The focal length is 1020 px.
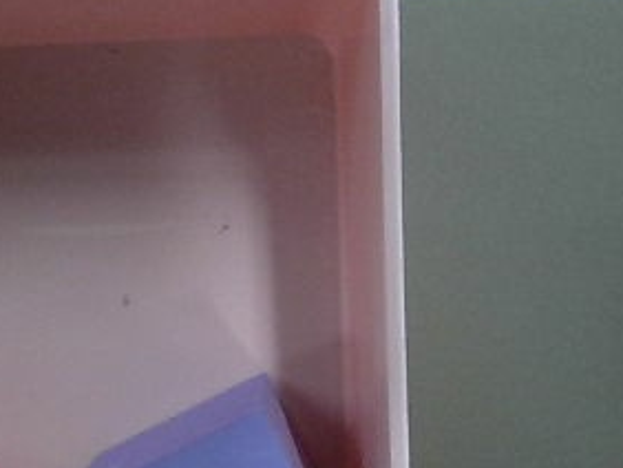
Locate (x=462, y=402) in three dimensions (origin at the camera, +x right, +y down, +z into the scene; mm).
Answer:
(49, 54, 336)

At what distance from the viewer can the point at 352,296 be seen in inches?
12.79

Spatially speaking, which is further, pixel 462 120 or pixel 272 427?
pixel 462 120

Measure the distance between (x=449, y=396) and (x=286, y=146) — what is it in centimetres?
9.7

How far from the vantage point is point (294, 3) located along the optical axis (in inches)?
11.63

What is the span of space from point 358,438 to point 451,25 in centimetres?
13.5

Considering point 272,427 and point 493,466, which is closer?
point 272,427

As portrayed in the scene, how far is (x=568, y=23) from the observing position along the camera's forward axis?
33.3 cm

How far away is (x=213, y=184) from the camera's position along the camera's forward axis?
1.090 feet

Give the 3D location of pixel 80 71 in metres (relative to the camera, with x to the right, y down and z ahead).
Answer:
(-0.076, -0.053, 0.331)

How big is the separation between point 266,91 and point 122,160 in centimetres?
5.2

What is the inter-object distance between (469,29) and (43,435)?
0.631ft

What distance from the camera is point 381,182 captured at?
9.30 inches

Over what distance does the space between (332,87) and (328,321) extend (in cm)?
7.6

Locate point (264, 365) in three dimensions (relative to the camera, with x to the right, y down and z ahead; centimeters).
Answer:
(-1.6, 4.3, 33.4)

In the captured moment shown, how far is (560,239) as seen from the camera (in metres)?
0.334

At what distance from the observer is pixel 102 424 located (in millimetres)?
334

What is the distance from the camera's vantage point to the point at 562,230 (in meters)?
0.334

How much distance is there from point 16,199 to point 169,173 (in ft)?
0.167

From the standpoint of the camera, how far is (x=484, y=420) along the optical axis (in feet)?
1.101
